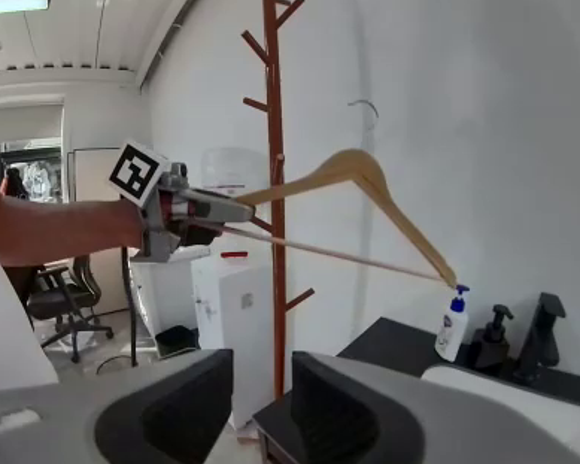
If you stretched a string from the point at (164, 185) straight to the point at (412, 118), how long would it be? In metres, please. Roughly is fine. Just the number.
0.59

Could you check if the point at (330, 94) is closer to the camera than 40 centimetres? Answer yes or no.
No

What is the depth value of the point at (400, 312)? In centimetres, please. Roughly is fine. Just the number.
60

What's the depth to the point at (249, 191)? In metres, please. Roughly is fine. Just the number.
0.83

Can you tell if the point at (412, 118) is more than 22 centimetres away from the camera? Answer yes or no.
Yes

